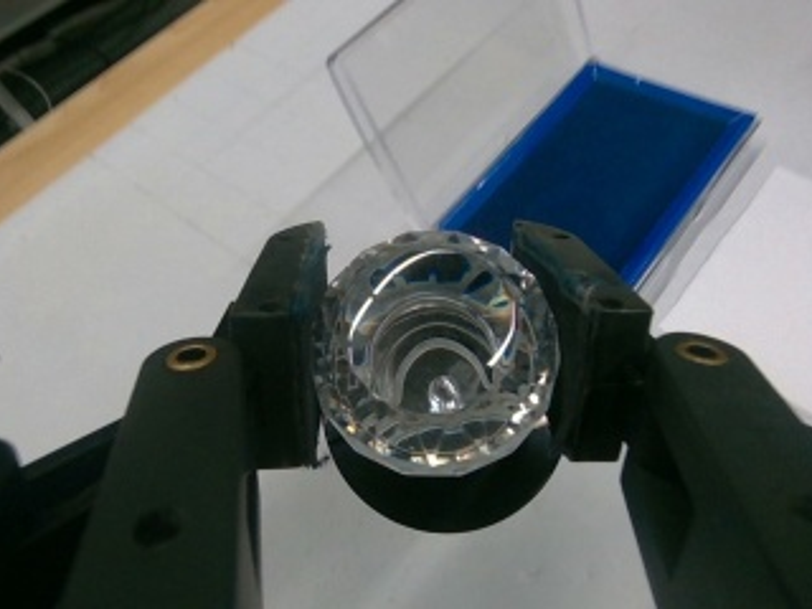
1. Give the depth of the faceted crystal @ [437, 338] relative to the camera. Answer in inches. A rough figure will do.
4 inches
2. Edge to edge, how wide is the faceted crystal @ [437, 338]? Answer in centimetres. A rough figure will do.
4 centimetres
